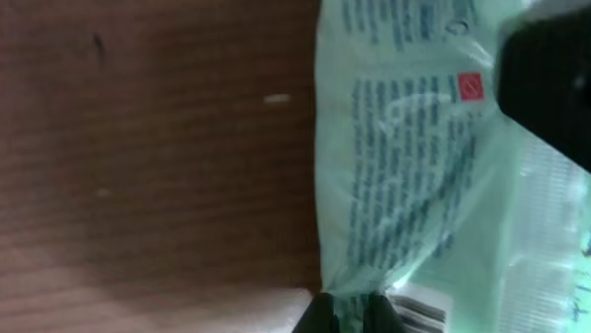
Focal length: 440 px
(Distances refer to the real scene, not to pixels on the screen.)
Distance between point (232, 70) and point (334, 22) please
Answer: 1.0 in
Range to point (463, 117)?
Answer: 3.3 in
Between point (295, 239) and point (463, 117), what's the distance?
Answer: 1.8 in
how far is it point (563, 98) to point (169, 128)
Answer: 3.1 in
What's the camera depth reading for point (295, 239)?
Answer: 4.0 in
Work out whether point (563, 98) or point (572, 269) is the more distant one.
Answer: point (572, 269)
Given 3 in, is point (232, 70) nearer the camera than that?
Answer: no
